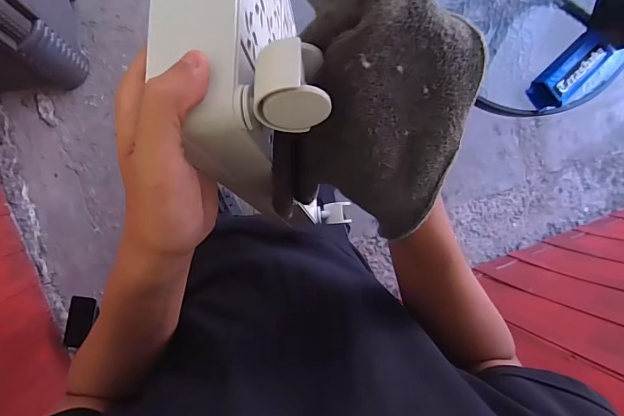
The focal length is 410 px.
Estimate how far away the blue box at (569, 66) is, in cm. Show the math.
Edges: (534, 106), (601, 40)
Real span ≈ 20.8 cm
Span in pixels = √((601 - 534)² + (106 - 40)²) = 94 px
Depth = focal length · real span / span in pixels = 410 · 20.8 / 94 = 90.7 cm
